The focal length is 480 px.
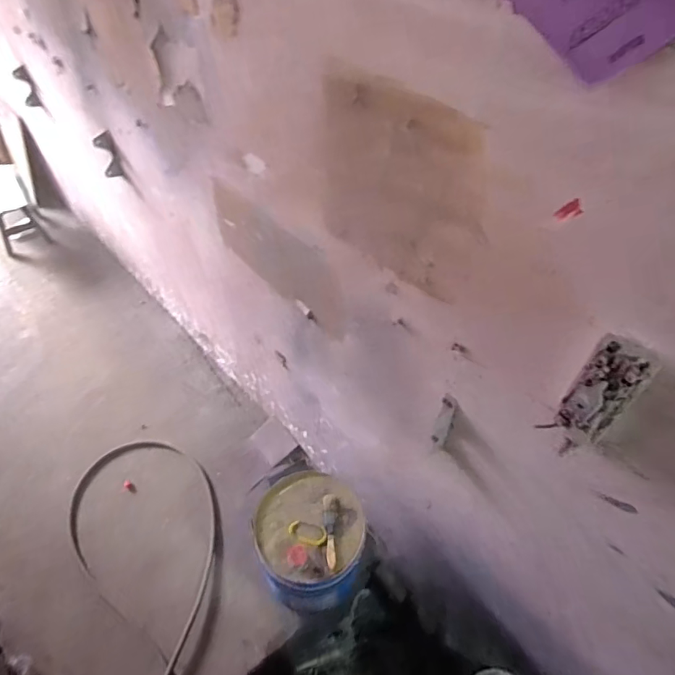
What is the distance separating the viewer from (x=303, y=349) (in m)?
1.222

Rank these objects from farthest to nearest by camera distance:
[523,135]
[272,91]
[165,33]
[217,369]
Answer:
1. [217,369]
2. [165,33]
3. [272,91]
4. [523,135]

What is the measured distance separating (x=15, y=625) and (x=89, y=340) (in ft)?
3.428

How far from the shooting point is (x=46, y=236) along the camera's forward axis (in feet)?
8.233

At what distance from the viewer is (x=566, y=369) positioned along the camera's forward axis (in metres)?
0.606

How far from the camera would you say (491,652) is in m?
1.299

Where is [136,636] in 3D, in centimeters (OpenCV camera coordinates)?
(-54.8, 81.9, 131.3)

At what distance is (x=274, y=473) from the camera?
64.13 inches

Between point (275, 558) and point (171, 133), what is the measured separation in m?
1.017

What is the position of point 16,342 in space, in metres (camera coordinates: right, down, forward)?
(-1.337, 0.019, 2.004)

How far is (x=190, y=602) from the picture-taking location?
4.513 ft

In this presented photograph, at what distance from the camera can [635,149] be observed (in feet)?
1.385

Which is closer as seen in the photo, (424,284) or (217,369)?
(424,284)

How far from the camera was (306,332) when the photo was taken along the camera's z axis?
1.148 meters

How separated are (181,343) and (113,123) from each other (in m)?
0.886

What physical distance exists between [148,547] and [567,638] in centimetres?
115.8

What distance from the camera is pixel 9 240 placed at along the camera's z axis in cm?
239.3

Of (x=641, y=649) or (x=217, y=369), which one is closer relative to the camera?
(x=641, y=649)

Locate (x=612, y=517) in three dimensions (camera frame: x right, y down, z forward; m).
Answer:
(0.397, 0.259, 0.693)

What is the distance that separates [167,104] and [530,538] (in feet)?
3.796

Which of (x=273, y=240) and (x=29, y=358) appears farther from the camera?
(x=29, y=358)

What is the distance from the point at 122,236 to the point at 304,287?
142.0 cm

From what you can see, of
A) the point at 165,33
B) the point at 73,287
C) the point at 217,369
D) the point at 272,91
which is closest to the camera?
the point at 272,91
